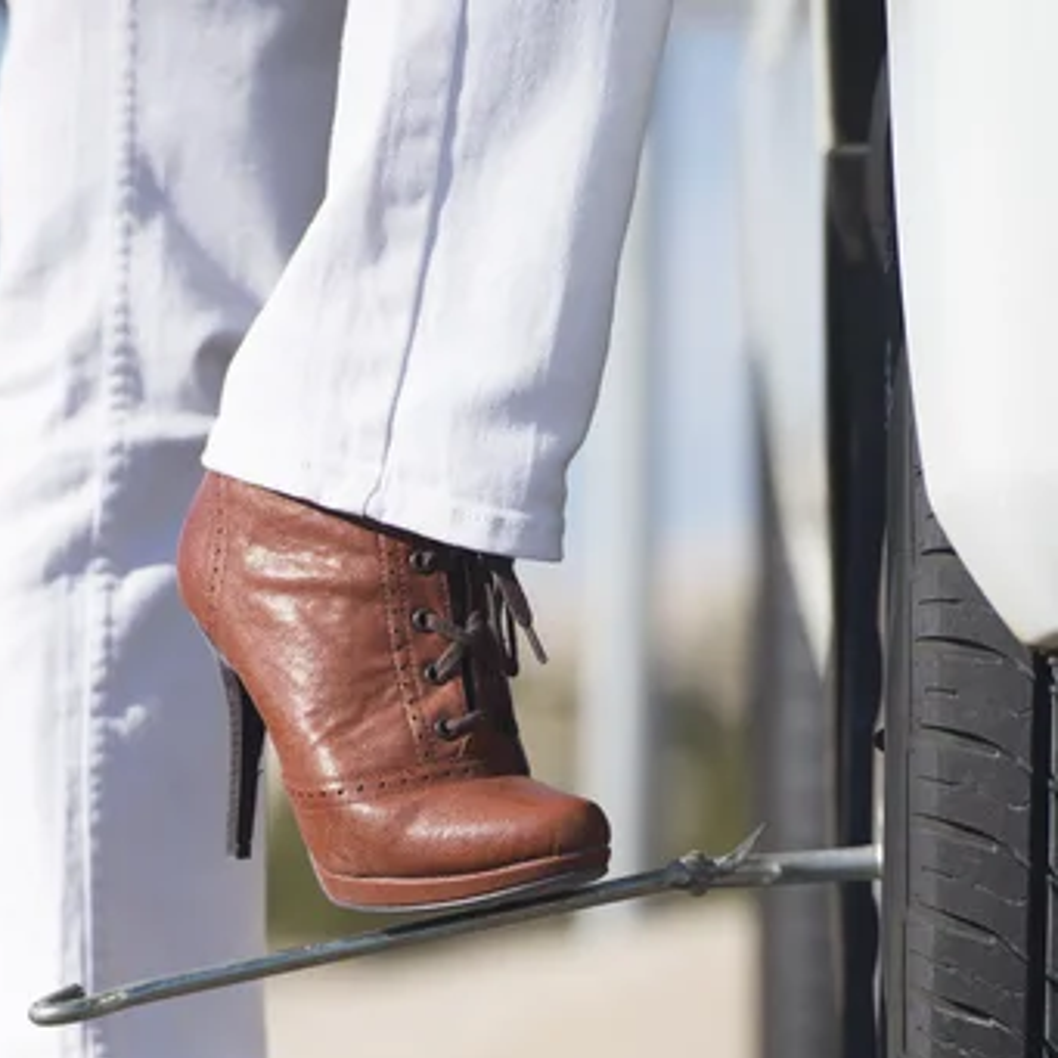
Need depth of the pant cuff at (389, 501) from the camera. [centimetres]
217.7 centimetres
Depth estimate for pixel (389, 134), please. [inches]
85.3 inches
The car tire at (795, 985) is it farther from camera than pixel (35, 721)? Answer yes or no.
yes
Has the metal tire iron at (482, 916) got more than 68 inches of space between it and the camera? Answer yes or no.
yes
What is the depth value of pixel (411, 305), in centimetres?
217.0 centimetres
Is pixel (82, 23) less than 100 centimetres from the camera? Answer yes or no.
no
